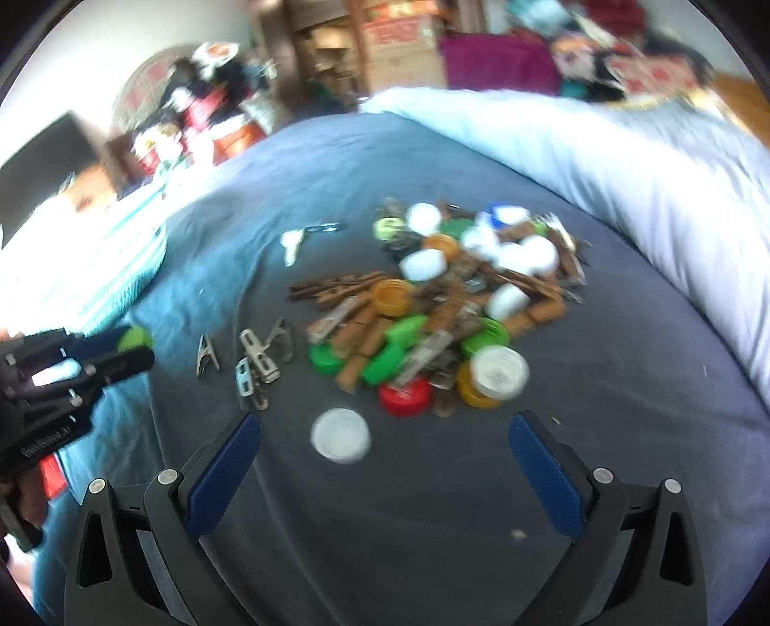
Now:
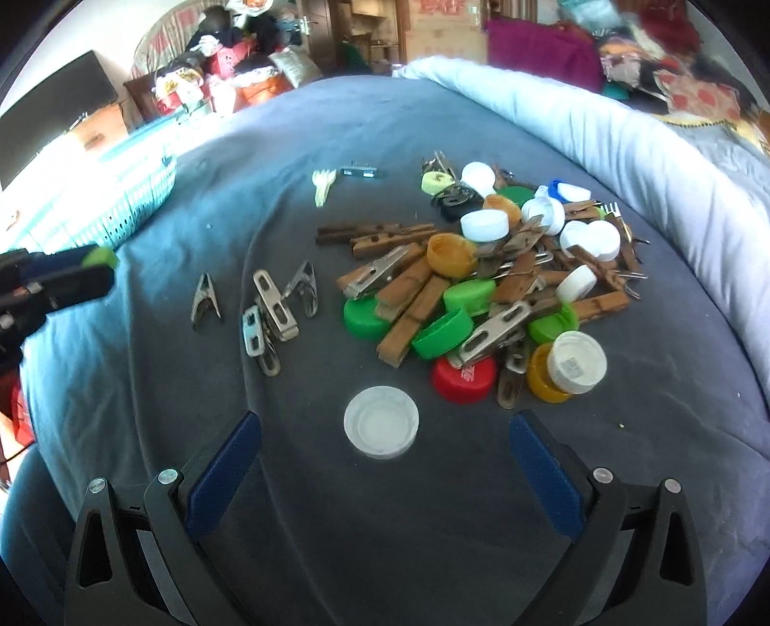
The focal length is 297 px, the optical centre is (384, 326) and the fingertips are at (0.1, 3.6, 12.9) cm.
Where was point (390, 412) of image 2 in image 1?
[347, 428]
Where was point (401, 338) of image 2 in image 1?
[353, 371]
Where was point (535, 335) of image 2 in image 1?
[467, 354]
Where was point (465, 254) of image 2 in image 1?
[404, 296]
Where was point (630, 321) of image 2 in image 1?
[570, 324]
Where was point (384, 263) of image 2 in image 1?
[338, 313]
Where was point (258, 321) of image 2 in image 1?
[248, 369]
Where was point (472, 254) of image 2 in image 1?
[411, 294]
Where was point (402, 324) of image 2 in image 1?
[353, 360]
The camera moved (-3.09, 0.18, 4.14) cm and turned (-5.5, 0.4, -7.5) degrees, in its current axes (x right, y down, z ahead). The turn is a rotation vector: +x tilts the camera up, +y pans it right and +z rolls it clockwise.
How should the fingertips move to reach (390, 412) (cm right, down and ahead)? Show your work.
Match in image 1: (347, 428)
Lens distortion: small
Without the rotation = (347, 428) rotated by (5.5, -0.4, 7.5) degrees = (335, 392)
Parallax in x = 335 - 390 = -55 px
Pixels from centre = 335 - 384 = -49 px
Depth = (focal length * move right - pixels from centre * move ahead) / parallax = (297 * (-3.09) - (-49) * 4.14) / (-55) = (-917.73 - (-202.86)) / (-55) = -714.87 / (-55) = 13.0 cm
Right of the camera = (x - centre x) * depth / focal length = (390 - 384) * 13.0 / 297 = 0.3 cm
Down from the camera = (y - centre y) * depth / focal length = (412 - 326) * 13.0 / 297 = 3.8 cm
From the fingertips = (right, down, depth) - fingertips = (0.3, 3.8, 13.0) - (0.1, 3.6, 12.9) = (0.2, 0.2, 0.1) cm
Between the fingers? yes
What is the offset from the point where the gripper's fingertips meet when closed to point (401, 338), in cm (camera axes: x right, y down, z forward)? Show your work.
Match in image 1: (353, 371)
Lens distortion: small
Without the rotation = (353, 371) rotated by (5.5, -0.4, 7.5) degrees = (347, 338)
Parallax in x = 347 - 401 = -54 px
Pixels from centre = 347 - 384 = -37 px
Depth = (focal length * move right - pixels from centre * move ahead) / parallax = (297 * (-3.09) - (-37) * 4.14) / (-54) = (-917.73 - (-153.18)) / (-54) = -764.55 / (-54) = 14.2 cm
Right of the camera = (x - centre x) * depth / focal length = (401 - 384) * 14.2 / 297 = 0.8 cm
Down from the camera = (y - centre y) * depth / focal length = (338 - 326) * 14.2 / 297 = 0.6 cm
From the fingertips = (right, down, depth) - fingertips = (0.8, 0.6, 14.2) - (0.1, 3.6, 12.9) = (0.7, -3.0, 1.3) cm
Between the fingers? no
